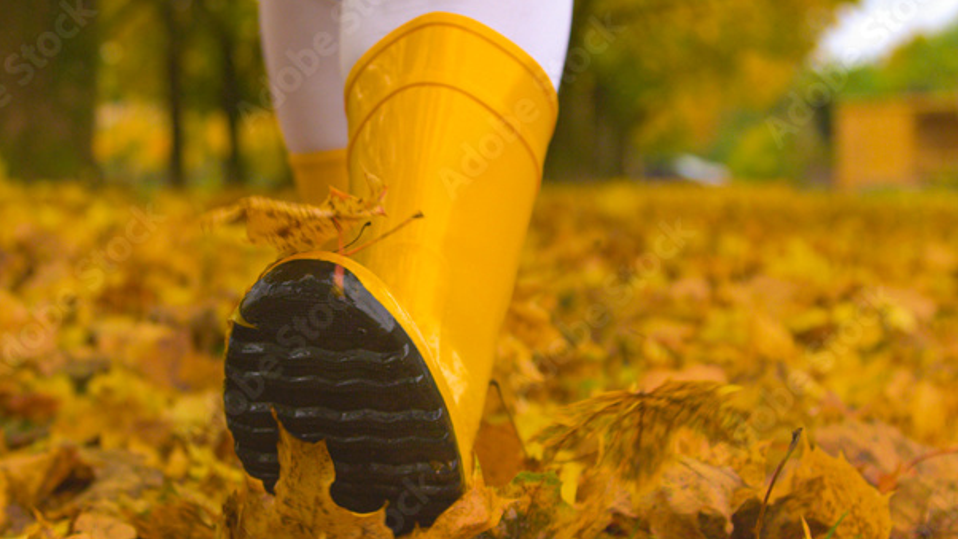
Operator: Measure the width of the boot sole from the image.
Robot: 0.108 m
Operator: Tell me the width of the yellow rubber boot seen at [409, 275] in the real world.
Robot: 0.128 m
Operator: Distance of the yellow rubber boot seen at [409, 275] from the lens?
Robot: 0.785 m
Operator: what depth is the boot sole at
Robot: 0.721 m
